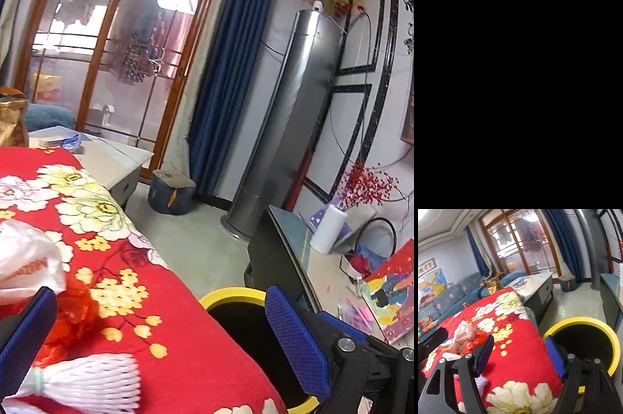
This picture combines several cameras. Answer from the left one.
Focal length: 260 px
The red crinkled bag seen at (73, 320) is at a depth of 18.4 centimetres.
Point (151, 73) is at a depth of 214.5 centimetres.
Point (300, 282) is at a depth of 81.7 centimetres.
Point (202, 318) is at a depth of 29.8 centimetres.
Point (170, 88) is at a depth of 217.9 centimetres.
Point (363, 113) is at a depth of 130.4 centimetres.
